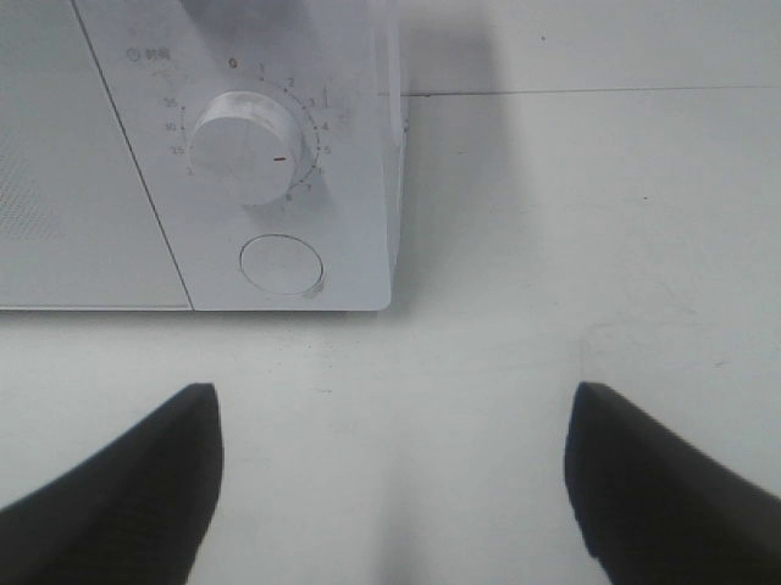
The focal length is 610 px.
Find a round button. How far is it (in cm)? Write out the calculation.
Position in the image: (282, 263)
Opposite edges: (240, 261), (323, 269)
Size in the image = √((323 − 240)² + (269 − 261)²) = 83 px
True size ≈ 3.5 cm
Depth = focal length × true size ÷ size in the image = 610 × 3.5 ÷ 83 = 25.7 cm
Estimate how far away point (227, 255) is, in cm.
26.0
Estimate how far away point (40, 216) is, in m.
0.252
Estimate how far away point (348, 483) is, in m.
0.236
